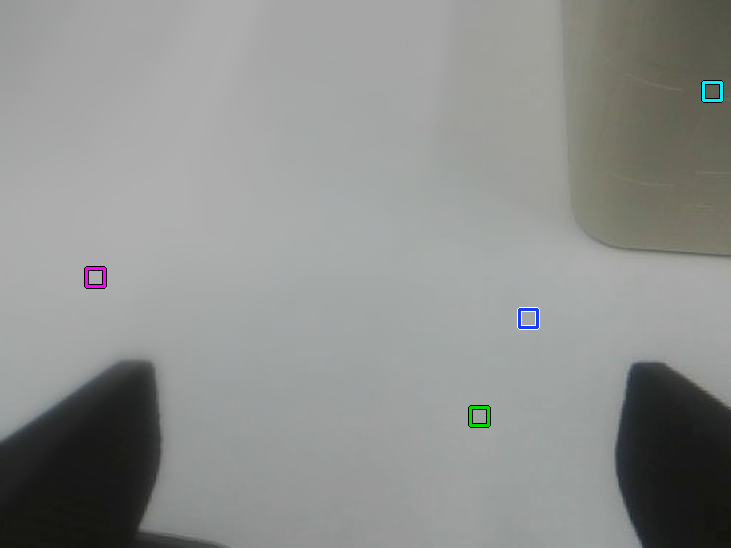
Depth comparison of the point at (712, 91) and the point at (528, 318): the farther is the point at (528, 318).
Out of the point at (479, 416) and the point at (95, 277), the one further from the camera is the point at (95, 277).
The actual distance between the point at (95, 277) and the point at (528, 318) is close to 18.1 cm.
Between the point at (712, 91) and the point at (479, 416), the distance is 13.6 cm.
